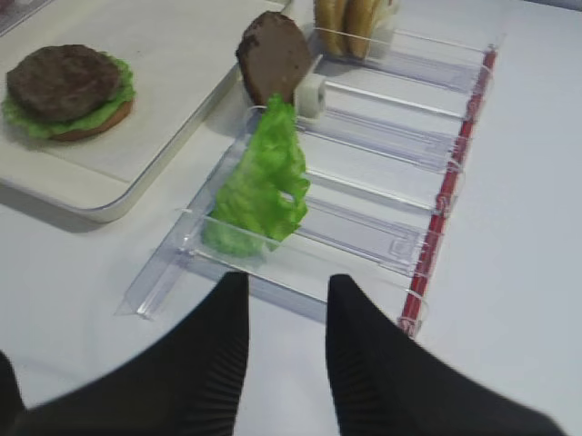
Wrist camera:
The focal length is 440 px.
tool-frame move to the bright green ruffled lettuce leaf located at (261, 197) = left: 0.8 inches, down: 1.4 inches, forward: 6.8 inches
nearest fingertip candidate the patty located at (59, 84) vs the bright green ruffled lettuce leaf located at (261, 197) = the bright green ruffled lettuce leaf
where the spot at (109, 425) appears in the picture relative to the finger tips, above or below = below
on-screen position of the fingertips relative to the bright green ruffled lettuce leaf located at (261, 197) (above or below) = below
